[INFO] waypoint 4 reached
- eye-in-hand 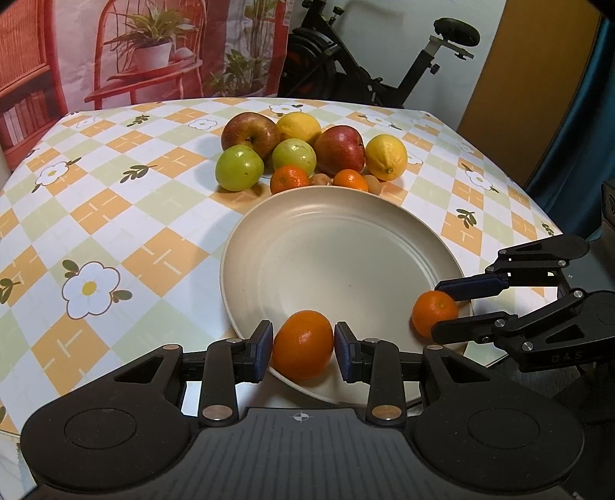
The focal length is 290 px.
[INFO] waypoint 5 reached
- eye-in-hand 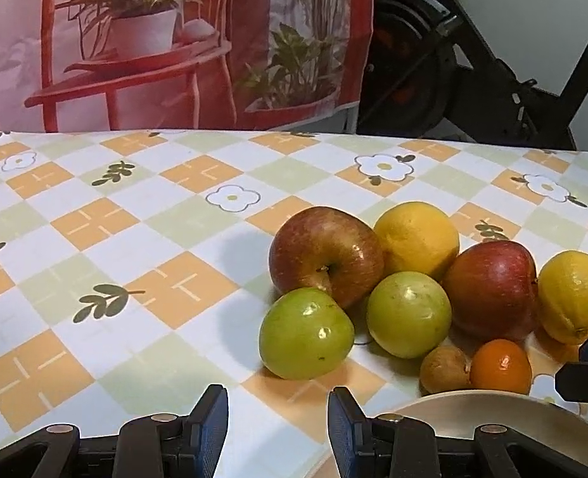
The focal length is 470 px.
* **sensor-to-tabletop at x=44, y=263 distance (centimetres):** 30.8
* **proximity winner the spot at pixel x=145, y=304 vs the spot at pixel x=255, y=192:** spot at pixel x=145, y=304
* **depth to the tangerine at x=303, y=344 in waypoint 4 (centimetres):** 14.8
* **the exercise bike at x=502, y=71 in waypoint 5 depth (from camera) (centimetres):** 105.7
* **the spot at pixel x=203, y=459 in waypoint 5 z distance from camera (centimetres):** 10.1
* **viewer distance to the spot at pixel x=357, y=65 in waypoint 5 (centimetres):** 131.0
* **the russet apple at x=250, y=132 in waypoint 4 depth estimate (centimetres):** 28.2
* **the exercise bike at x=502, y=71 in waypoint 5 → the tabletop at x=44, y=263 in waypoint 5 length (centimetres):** 111.5
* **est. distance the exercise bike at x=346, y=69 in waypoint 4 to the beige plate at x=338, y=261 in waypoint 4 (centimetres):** 128.2
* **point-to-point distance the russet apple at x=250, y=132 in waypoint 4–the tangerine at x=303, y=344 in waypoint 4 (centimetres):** 23.0
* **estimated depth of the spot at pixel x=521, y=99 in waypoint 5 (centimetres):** 101.4
